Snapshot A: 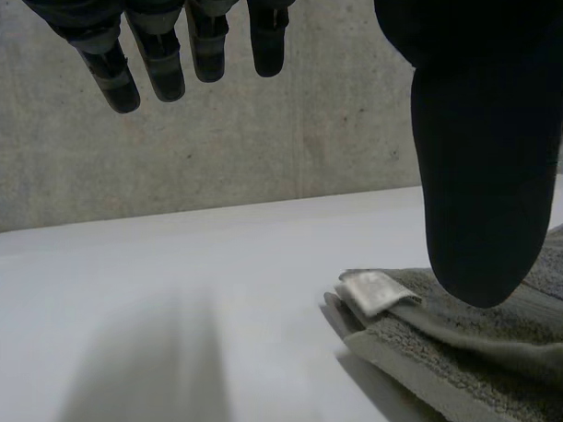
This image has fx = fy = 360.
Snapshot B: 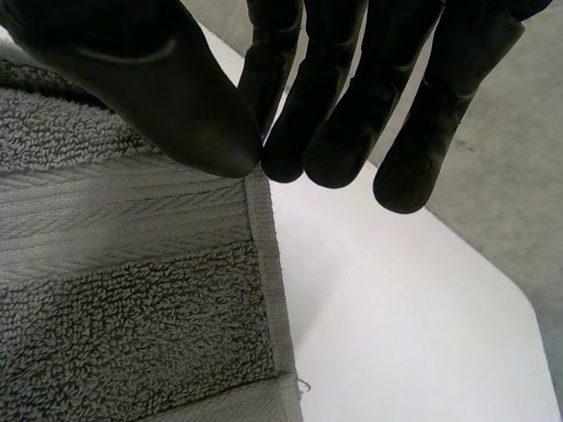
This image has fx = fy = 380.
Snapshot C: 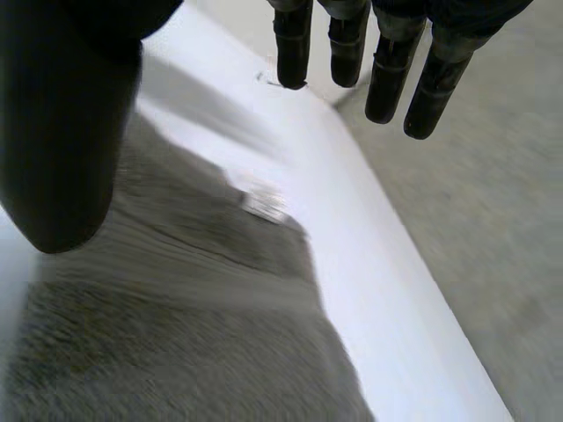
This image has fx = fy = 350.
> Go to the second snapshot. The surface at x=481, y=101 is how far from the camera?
51.5 cm
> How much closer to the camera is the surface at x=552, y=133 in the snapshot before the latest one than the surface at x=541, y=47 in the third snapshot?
10.5 cm
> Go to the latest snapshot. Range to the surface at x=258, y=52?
68.4 cm
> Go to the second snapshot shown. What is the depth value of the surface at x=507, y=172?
53.0 cm
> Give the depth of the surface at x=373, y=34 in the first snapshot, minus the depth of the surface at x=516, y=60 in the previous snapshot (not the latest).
20.9 cm
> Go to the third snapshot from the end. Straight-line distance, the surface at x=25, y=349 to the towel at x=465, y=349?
29.6 cm
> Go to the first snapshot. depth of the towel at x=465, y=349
14.7 cm
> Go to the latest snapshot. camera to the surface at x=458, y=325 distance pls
59.0 cm
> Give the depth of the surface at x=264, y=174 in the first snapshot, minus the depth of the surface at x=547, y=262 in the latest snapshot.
16.4 cm
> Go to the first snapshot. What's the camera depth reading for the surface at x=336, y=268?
39.0 cm
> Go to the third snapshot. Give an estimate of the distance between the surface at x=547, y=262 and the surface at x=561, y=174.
14.3 cm
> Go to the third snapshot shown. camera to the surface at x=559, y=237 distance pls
52.7 cm
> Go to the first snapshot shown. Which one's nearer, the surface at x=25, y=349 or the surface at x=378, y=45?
the surface at x=25, y=349
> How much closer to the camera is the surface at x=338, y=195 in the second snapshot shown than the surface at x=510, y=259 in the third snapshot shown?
8.5 cm
